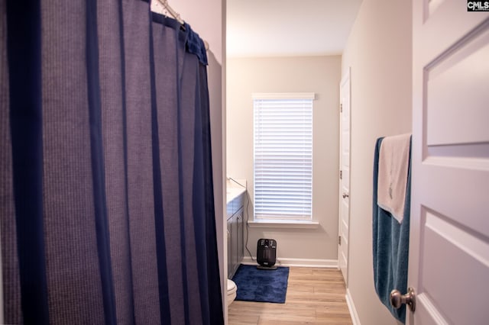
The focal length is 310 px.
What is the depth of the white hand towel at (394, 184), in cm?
134.9
